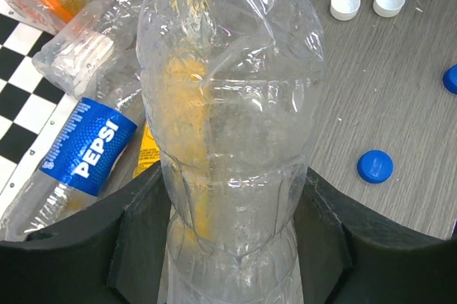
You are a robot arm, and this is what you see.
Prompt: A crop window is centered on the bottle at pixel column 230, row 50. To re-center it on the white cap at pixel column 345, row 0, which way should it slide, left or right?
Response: right

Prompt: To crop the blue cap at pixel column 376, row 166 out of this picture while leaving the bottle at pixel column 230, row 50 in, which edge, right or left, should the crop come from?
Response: right

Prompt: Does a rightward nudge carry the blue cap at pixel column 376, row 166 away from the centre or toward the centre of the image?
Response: away from the centre

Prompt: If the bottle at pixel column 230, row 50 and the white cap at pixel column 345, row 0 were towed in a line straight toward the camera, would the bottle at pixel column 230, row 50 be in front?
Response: yes

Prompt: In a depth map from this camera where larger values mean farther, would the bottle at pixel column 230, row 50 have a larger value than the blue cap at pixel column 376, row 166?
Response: no

